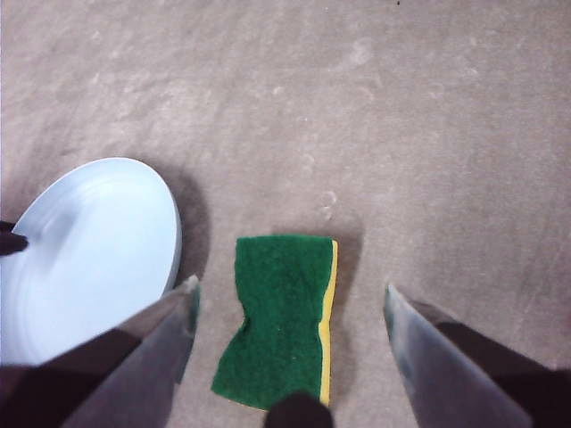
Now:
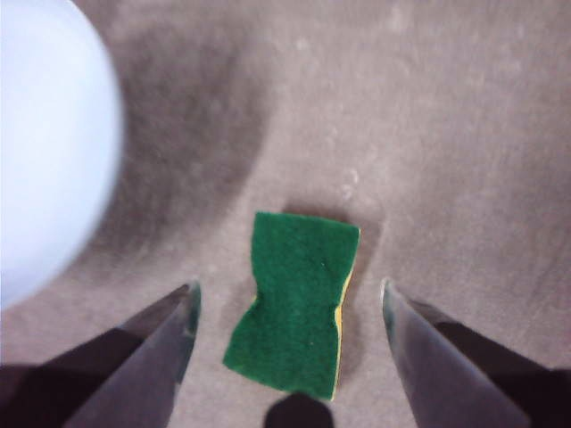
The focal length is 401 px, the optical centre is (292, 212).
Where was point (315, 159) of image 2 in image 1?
[295, 187]
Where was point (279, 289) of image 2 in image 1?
[262, 309]
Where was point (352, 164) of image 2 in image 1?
[330, 186]
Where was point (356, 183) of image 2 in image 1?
[334, 203]
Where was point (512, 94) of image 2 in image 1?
[472, 98]
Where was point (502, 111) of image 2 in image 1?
[465, 114]
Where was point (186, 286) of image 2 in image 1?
on the gripper
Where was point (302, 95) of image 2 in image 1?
[280, 133]
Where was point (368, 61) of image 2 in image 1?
[336, 93]
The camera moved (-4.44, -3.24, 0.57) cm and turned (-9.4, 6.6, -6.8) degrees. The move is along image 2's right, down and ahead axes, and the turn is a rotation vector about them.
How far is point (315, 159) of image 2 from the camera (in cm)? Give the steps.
Same point in image 1: (295, 187)
Lens distortion: small
With the camera's turn undone = (295, 187) rotated by (9.4, -6.6, 6.8) degrees = (255, 117)
Parallax in x = 255 − 315 = -60 px
Pixels from centre = 255 − 292 = -37 px
Depth = (focal length × move right − pixels from centre × move ahead) / parallax = (401 × (-4.44) − (-37) × 0.57) / (-60) = (-1780.44 − (-21.09)) / (-60) = -1759.35 / (-60) = 29.3 cm
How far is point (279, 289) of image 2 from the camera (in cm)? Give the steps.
Same point in image 1: (262, 309)
Lens distortion: small
With the camera's turn undone = (262, 309) rotated by (9.4, -6.6, 6.8) degrees = (209, 236)
Parallax in x = 209 − 279 = -70 px
Pixels from centre = 209 − 292 = -83 px
Depth = (focal length × move right − pixels from centre × move ahead) / parallax = (401 × (-4.44) − (-83) × 0.57) / (-70) = (-1780.44 − (-47.31)) / (-70) = -1733.13 / (-70) = 24.8 cm
